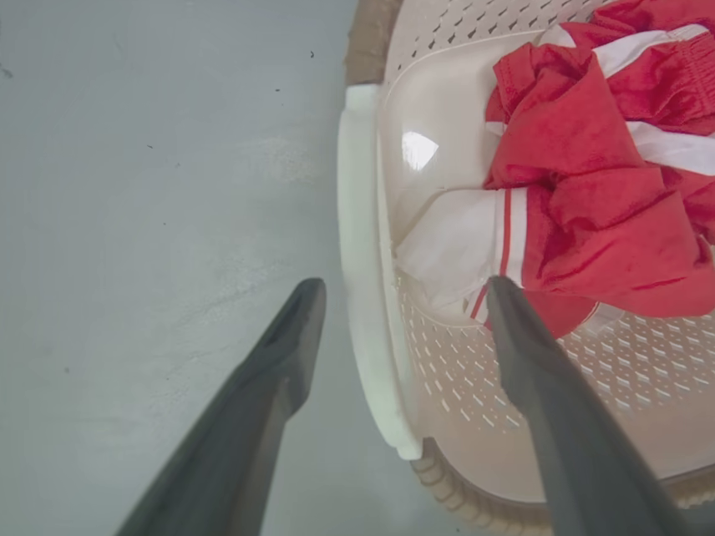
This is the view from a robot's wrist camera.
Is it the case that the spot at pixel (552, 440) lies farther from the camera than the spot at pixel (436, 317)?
no
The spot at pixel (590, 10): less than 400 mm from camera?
yes
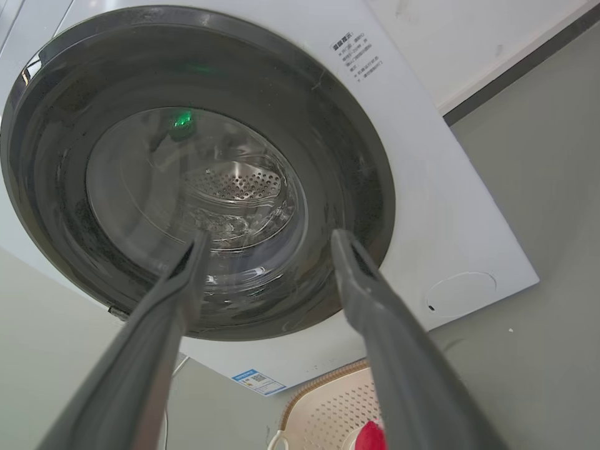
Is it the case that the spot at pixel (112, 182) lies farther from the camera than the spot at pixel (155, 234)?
no
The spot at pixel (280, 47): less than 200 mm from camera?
no
